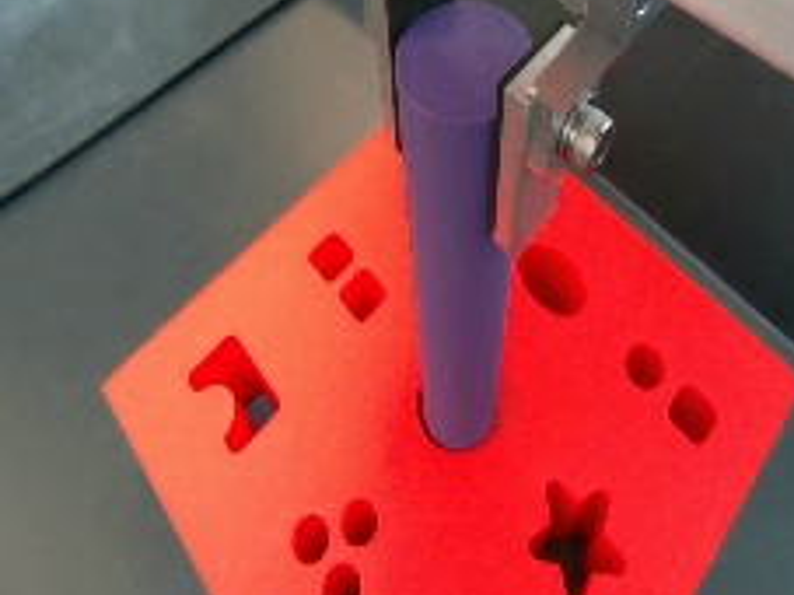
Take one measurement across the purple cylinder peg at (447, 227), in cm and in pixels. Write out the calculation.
Physical size ≈ 13.3 cm
Edges: (430, 430), (467, 1)
Size in pixels = √((467 − 430)² + (430 − 1)²) = 431 px
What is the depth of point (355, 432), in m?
0.24
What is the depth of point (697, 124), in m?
0.30
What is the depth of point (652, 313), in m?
0.26
